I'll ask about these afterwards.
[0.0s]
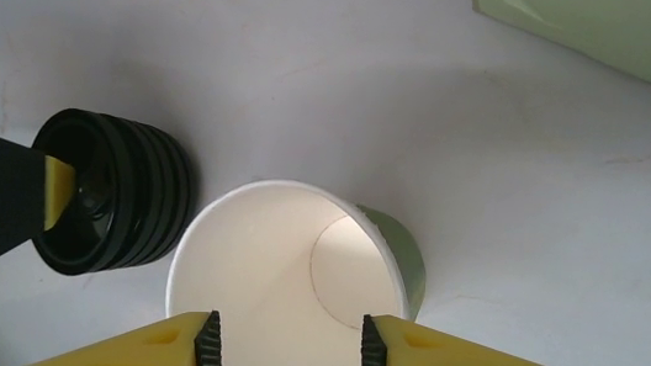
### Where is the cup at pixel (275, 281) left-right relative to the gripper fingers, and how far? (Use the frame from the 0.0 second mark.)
0.3 in to the left

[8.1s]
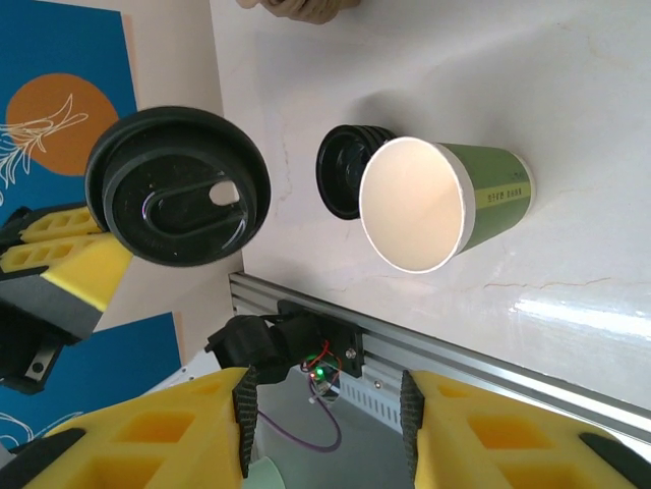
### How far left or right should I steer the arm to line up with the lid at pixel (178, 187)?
2.7 in to the left

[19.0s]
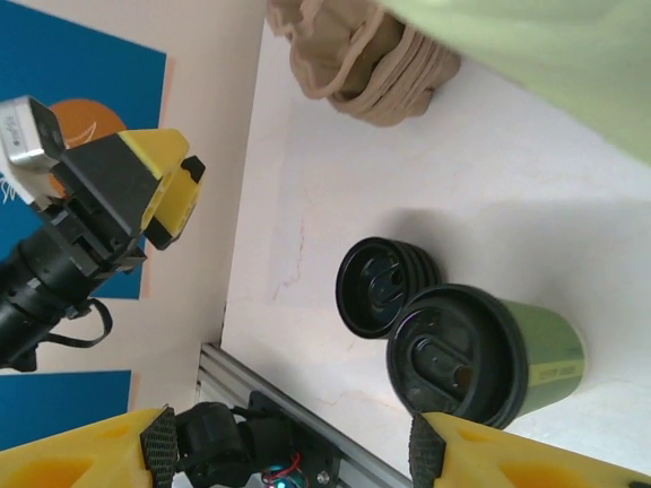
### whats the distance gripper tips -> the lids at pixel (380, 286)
12.5 in

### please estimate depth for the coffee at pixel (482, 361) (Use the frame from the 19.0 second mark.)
8.7 in

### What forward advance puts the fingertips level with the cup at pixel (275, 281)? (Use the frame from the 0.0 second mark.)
4.6 in

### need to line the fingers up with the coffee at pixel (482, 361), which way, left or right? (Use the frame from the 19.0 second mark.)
right

